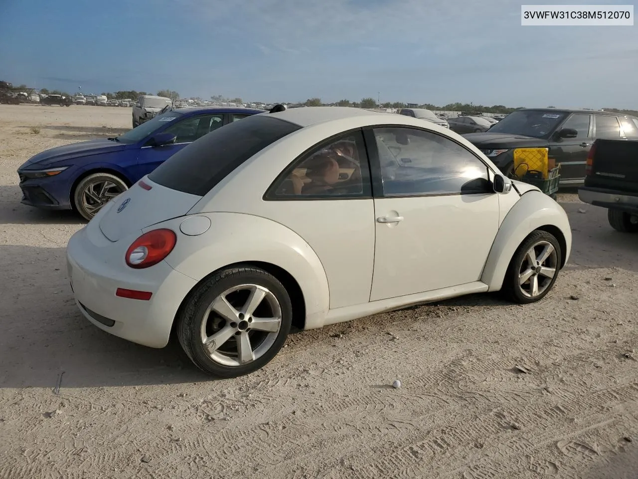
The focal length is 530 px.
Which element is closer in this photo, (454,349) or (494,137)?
(454,349)

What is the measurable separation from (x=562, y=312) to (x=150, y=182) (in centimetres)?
369

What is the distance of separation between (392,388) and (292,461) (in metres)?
0.95

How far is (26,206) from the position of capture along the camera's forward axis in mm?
8133

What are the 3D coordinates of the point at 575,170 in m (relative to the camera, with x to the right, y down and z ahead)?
(5.03, -1.36, 10.43)

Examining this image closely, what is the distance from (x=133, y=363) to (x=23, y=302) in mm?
1514

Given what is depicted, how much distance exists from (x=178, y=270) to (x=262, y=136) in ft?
4.15

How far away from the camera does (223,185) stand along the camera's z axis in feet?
11.4

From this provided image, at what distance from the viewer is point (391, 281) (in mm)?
3932

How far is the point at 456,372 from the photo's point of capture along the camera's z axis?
143 inches

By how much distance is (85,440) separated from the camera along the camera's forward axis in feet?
9.23

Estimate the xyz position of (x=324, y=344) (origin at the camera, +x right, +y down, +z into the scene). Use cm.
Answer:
(4, 79, 400)

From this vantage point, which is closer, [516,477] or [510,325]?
[516,477]

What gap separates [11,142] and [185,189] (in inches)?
638

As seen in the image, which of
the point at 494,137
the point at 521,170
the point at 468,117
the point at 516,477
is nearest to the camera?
the point at 516,477

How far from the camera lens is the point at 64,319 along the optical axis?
4.18 m

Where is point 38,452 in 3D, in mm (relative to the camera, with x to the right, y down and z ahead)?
(-1432, 1087, 2709)

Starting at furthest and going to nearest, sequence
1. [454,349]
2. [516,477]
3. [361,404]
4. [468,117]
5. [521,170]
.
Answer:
[468,117] → [521,170] → [454,349] → [361,404] → [516,477]

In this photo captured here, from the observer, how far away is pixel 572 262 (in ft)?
20.8

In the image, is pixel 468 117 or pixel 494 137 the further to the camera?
pixel 468 117

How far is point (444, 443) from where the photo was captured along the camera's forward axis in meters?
2.89

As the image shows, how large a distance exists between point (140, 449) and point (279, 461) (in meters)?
0.73

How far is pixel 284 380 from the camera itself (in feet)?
11.4
